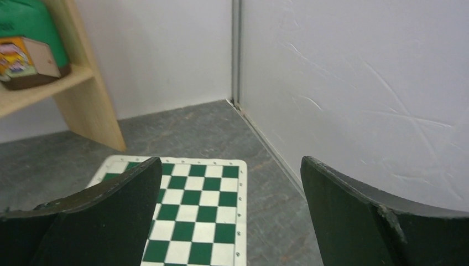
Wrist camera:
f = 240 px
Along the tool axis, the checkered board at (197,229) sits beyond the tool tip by 5.5 centimeters.
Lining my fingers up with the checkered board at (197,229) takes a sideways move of 6.2 centimeters left.
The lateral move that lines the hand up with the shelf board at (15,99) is 33.8 centimeters left.
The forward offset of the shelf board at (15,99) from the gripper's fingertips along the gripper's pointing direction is 19.3 centimeters.
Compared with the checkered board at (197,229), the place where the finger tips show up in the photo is higher.
